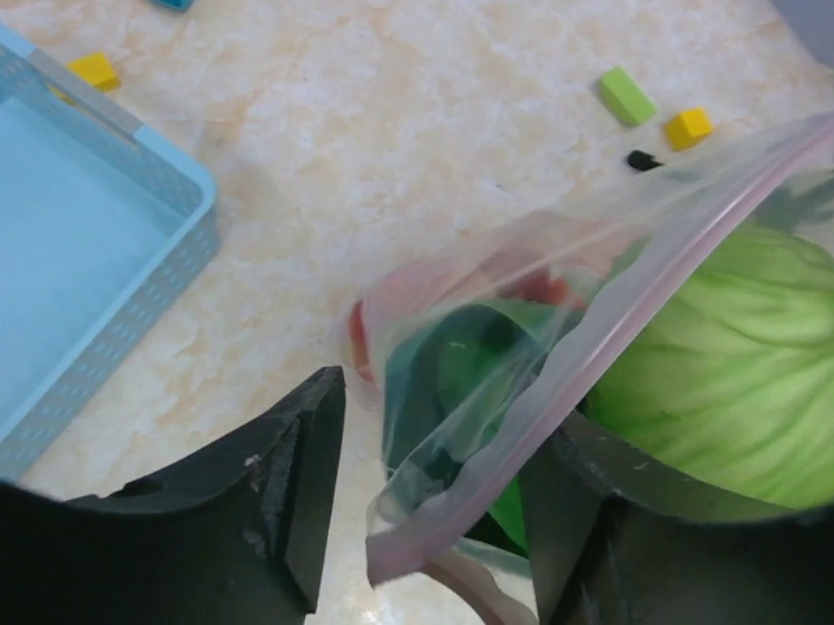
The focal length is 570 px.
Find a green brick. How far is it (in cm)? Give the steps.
Pixel: (623, 97)
Edge pixels: (603, 74), (644, 121)
Span in pixels = √((644 − 603)² + (121 − 74)²) = 62 px
Physical span ≈ 5.5 cm
Distance from the camera = focal length × physical span / span in pixels = 570 × 5.5 / 62 = 50.6 cm
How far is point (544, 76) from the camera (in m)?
0.50
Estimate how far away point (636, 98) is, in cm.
49.1
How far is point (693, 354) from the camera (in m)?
0.15
